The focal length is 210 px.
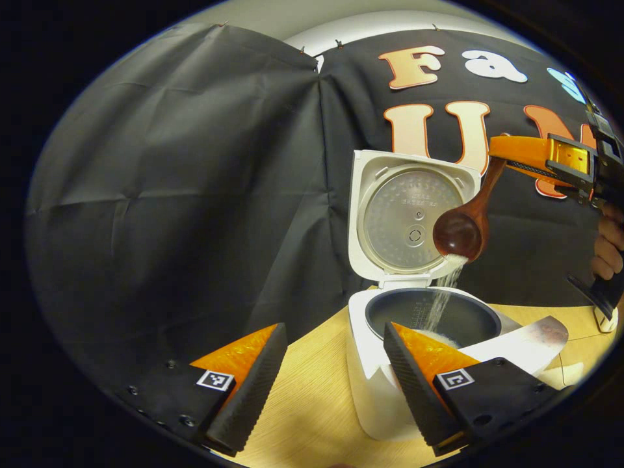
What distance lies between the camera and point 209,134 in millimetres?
467

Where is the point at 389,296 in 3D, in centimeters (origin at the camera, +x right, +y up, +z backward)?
(12.1, -11.3, -30.1)

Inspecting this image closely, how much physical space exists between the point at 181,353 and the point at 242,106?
34.87 inches

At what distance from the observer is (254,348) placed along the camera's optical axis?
0.10m

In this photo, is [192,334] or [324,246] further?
[324,246]

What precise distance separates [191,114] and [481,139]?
0.78m

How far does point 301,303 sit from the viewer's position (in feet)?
2.25

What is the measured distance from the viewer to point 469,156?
379mm

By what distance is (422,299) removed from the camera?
0.32 meters

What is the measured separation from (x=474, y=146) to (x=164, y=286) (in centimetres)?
89.3

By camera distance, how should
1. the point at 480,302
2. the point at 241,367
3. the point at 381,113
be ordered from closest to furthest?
the point at 241,367, the point at 480,302, the point at 381,113

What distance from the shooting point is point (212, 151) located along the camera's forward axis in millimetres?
484

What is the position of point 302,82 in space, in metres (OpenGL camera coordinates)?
(-0.065, 0.763, -0.693)

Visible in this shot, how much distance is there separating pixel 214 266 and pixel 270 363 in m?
0.50

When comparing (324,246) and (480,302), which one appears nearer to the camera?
(480,302)

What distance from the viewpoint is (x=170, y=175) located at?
417 mm

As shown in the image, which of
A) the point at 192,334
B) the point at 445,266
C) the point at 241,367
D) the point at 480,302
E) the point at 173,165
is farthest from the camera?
the point at 192,334

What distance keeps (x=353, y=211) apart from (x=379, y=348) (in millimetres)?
216

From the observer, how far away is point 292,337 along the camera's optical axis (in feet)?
2.21

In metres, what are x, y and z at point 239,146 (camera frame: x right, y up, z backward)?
(-0.220, 0.292, -0.540)

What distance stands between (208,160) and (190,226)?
20.3 centimetres

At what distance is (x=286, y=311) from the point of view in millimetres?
659

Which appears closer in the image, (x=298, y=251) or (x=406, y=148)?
(x=406, y=148)
